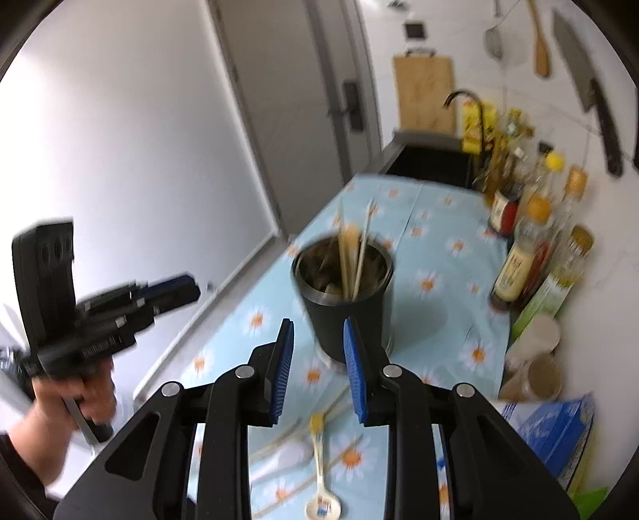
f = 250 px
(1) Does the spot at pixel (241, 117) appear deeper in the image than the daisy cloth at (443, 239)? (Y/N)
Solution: Y
